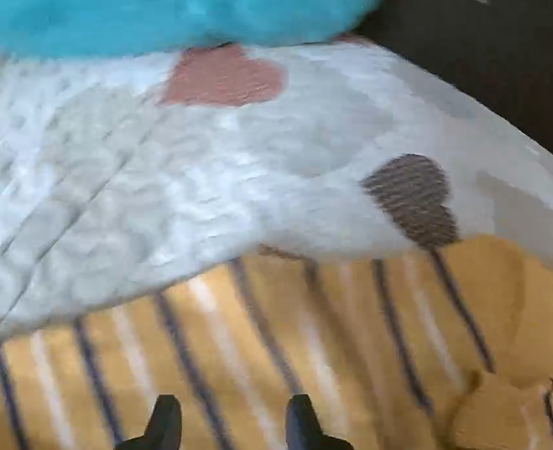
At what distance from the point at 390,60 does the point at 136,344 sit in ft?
1.14

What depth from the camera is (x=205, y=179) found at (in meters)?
0.23

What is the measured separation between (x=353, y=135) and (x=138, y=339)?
7.80 inches

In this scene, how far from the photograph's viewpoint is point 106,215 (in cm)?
19.9

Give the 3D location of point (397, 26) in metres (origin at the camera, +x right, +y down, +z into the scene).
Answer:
(0.133, -0.219, 0.384)

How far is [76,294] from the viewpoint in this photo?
0.559 ft

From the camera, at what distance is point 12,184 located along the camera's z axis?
0.638 ft

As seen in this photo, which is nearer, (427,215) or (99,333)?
(99,333)

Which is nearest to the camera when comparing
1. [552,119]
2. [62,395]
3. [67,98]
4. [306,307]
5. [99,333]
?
[62,395]

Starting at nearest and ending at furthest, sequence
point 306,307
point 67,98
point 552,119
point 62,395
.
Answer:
point 62,395 → point 306,307 → point 67,98 → point 552,119

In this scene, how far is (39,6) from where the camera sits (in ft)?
0.69

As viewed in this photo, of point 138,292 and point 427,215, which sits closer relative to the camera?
point 138,292

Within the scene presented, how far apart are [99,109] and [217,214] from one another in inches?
4.50

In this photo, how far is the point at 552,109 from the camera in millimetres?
360

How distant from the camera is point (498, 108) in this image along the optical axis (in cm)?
38.8

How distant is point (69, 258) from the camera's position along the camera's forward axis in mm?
180

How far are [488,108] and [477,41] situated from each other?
7.4 centimetres

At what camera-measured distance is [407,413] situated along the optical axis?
162 millimetres

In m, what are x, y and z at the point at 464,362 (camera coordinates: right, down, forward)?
(0.098, 0.065, 0.180)

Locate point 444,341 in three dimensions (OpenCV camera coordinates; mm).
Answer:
(88, 56, 188)

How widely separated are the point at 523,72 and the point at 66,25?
426mm

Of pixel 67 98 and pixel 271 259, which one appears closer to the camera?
pixel 271 259
